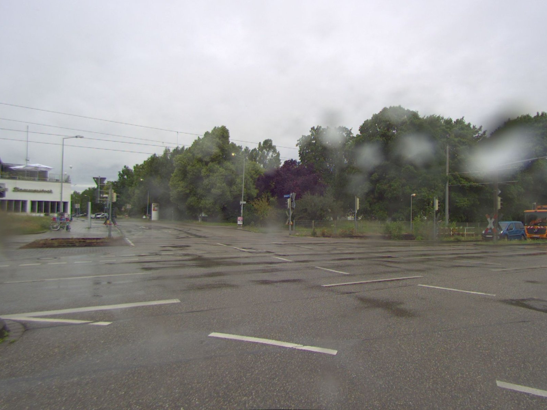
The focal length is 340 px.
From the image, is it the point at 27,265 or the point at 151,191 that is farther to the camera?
the point at 151,191

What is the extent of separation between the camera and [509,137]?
63.1 meters

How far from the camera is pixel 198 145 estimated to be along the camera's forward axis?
5700cm

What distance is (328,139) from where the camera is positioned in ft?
226

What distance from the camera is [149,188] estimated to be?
72286 millimetres

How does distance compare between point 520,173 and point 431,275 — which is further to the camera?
point 520,173

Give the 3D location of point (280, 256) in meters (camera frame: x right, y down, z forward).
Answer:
(0.26, 1.78, 12.16)

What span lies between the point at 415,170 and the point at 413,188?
115 inches

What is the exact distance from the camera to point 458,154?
47.4 m

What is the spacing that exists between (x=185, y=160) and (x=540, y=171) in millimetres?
61607

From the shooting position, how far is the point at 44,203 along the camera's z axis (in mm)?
49056

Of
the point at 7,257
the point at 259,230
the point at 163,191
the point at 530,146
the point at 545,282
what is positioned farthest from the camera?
the point at 163,191

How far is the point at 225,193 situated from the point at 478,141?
138 feet

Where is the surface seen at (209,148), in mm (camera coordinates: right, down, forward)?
(-10566, -8979, 56401)

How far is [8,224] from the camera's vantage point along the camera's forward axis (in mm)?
22479

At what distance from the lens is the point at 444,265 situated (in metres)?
10.1

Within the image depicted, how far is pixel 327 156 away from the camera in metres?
68.6

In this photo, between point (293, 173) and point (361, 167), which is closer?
point (361, 167)

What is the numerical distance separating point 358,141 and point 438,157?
1113 cm

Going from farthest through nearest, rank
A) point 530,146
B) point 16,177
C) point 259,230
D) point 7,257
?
point 530,146, point 16,177, point 259,230, point 7,257

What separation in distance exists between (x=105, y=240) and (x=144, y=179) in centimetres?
5571

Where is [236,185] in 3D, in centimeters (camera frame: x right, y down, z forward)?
(-600, -311, 5520)

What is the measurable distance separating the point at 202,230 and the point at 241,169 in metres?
12.2
